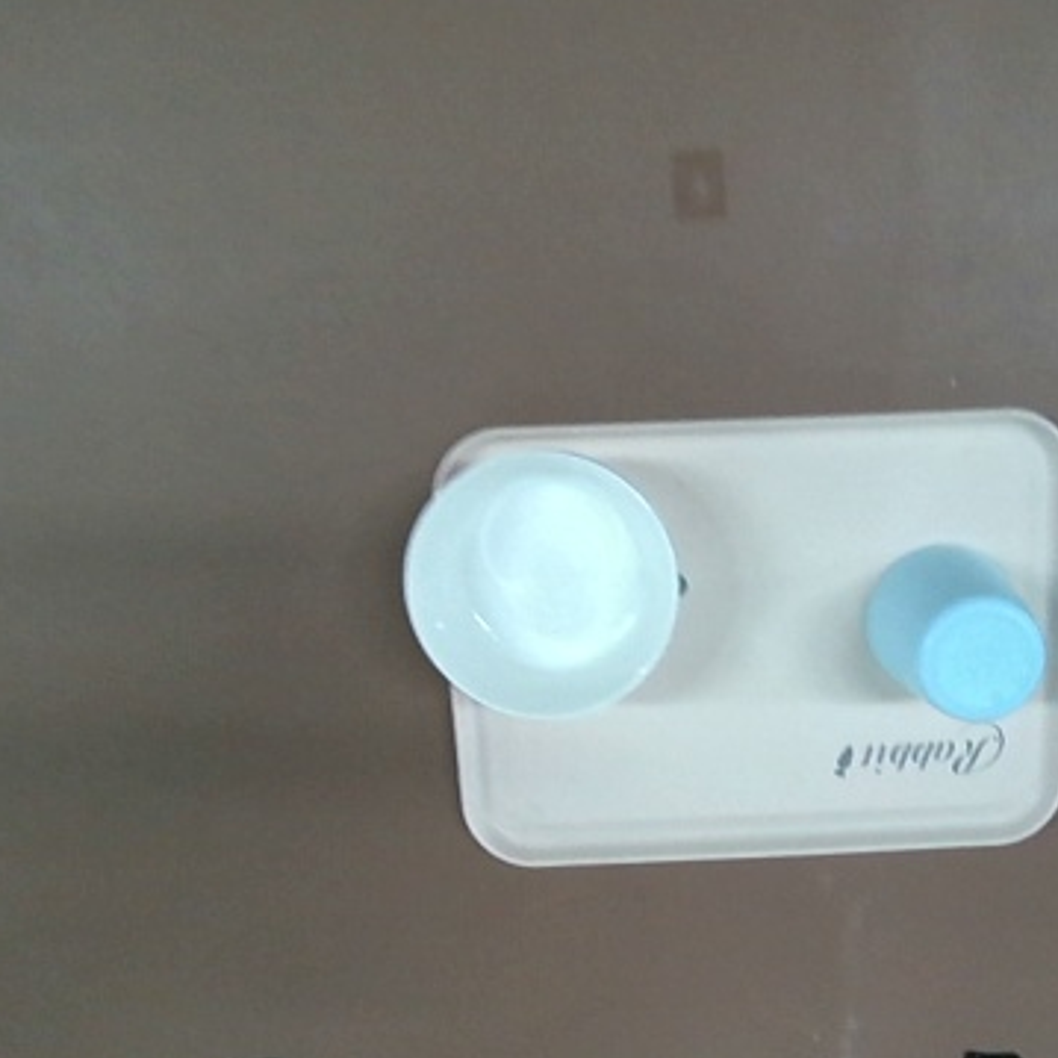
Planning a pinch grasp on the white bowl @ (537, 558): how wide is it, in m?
0.120
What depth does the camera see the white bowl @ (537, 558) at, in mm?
534
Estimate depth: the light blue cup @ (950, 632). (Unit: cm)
47.9
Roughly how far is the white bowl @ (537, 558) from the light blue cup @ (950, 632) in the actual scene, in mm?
192
